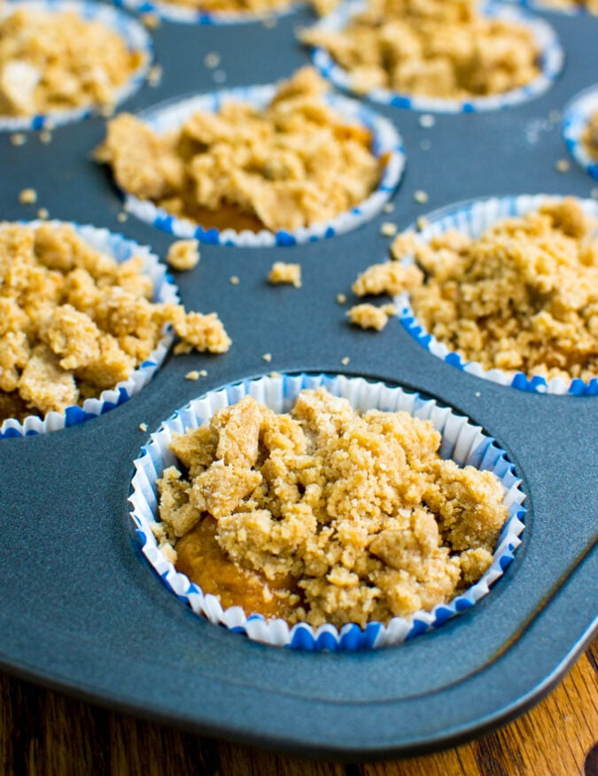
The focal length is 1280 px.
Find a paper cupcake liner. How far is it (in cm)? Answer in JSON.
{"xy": [361, 398], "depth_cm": 24.7}
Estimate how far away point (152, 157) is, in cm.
29.9
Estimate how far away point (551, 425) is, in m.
0.239
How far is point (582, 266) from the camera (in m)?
0.267
